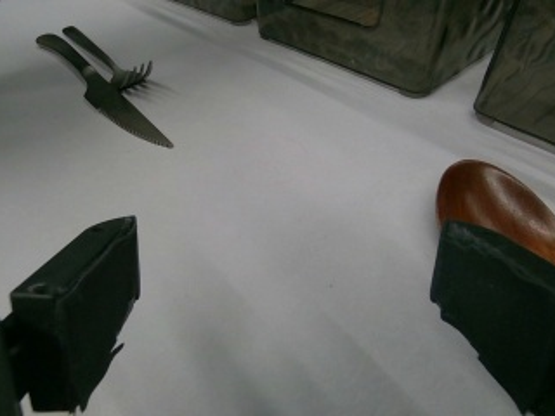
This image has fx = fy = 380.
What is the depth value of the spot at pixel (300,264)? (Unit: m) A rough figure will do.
0.15 metres.
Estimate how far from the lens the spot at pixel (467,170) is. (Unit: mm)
153 millimetres.
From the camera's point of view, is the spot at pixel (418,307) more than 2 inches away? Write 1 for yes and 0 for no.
1
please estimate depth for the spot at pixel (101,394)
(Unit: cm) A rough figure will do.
12 centimetres.
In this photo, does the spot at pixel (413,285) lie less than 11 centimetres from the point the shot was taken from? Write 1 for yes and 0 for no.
0
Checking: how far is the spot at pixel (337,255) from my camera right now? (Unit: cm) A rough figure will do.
15 centimetres.
